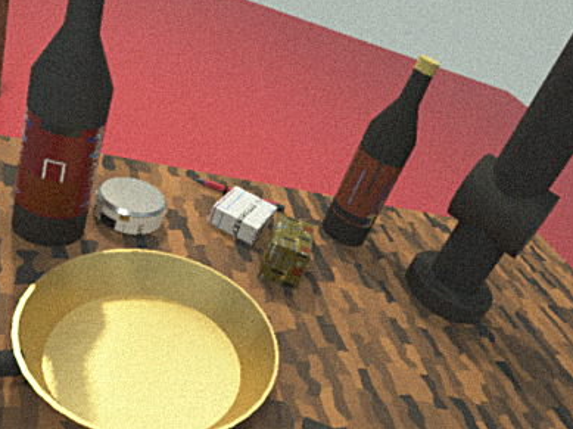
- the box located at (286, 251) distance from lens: 70.4cm.
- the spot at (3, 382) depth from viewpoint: 48.7cm.
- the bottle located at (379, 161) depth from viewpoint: 79.9cm.
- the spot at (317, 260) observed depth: 81.0cm.
